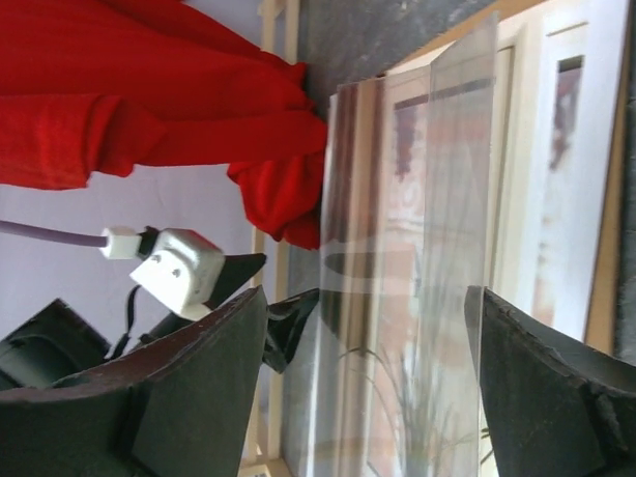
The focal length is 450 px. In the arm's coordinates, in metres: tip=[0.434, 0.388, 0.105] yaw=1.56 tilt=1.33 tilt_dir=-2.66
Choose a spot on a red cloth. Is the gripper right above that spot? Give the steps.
Red cloth: at (90, 83)
Where the gripper would land: (548, 298)
Gap right in the picture ≈ -0.224 m
Gap up in the picture ≈ 0.156 m
Picture right, in the arm's axes = (cos(yaw), sin(yaw)) = (cos(1.56), sin(1.56)) = (0.011, 1.000)
Picture up, in the arm's axes = (-sin(yaw), cos(yaw)) = (-1.000, 0.011)
Move = gap right × picture right + gap up × picture up = -0.224 × (0.011, 1.000) + 0.156 × (-1.000, 0.011) = (-0.158, -0.222) m
Target = tip + move = (0.434, 0.388) + (-0.158, -0.222) = (0.276, 0.166) m
Distance to move = √((-0.158)² + (-0.222)²) = 0.272 m
Lined up (within 0.02 m)? 0.272 ≥ 0.02, so no
